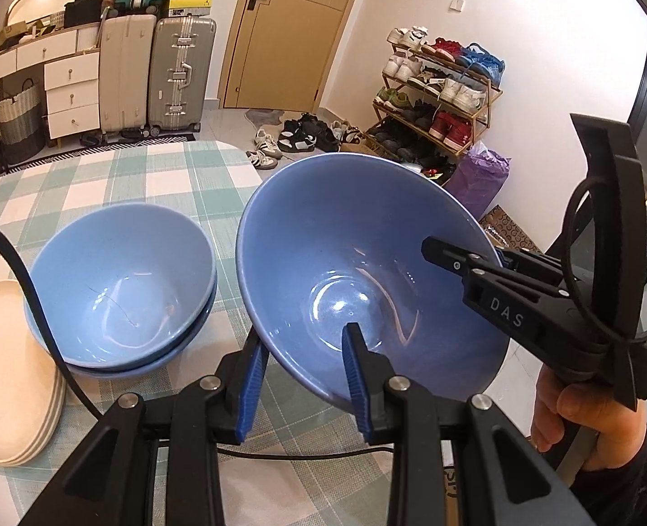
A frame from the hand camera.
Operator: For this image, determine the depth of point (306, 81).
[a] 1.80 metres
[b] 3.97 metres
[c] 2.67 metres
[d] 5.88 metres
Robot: [c] 2.67 metres
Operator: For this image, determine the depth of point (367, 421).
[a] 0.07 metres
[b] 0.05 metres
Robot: [a] 0.07 metres
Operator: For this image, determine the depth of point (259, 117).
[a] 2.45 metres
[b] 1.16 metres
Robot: [a] 2.45 metres
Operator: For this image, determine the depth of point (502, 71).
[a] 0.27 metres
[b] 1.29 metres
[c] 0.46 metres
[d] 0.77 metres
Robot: [b] 1.29 metres
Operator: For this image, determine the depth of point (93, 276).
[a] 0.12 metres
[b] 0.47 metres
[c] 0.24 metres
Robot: [c] 0.24 metres
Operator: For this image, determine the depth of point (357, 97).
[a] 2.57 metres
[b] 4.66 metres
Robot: [a] 2.57 metres
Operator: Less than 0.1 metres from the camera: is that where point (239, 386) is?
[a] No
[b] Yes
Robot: [b] Yes
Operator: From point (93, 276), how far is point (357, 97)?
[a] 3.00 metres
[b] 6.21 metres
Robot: [a] 3.00 metres
